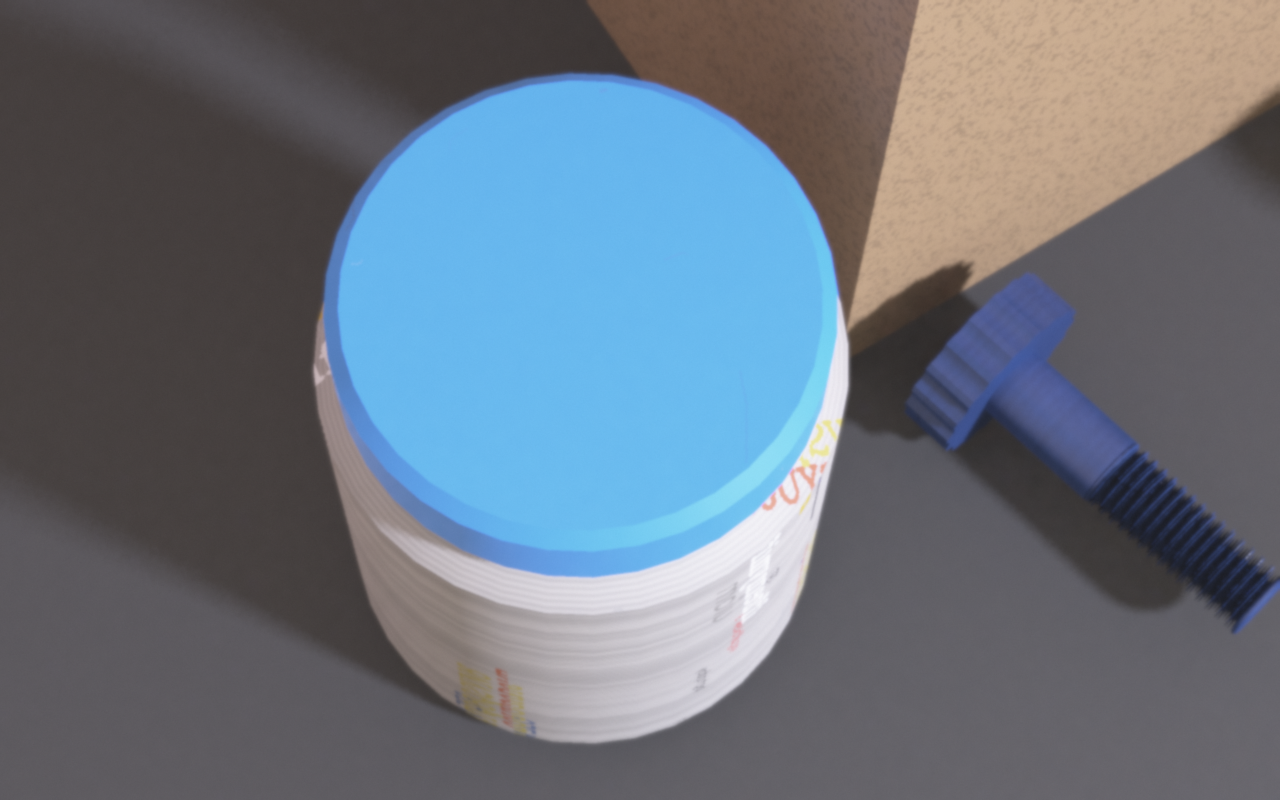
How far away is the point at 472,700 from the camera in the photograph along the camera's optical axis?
0.42 m

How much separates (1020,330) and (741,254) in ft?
0.27

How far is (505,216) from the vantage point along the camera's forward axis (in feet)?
1.18

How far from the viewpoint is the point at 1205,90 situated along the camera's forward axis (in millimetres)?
442

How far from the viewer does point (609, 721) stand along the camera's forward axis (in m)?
0.42

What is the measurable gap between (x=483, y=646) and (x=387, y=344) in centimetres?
5.3

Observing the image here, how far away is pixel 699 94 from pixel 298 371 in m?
0.08

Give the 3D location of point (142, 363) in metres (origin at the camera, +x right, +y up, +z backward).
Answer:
(-0.078, 0.006, -0.454)

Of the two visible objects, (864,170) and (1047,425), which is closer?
(864,170)

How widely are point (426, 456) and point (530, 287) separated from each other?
0.03 metres

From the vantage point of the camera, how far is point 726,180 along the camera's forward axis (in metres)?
0.36

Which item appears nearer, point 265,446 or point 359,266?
point 359,266

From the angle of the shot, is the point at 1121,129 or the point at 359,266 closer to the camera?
the point at 359,266

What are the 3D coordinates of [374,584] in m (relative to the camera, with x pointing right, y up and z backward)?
(-0.037, -0.026, -0.407)

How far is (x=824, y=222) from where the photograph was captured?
423 mm

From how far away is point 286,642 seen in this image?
17.29 inches

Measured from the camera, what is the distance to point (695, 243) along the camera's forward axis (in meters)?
0.36
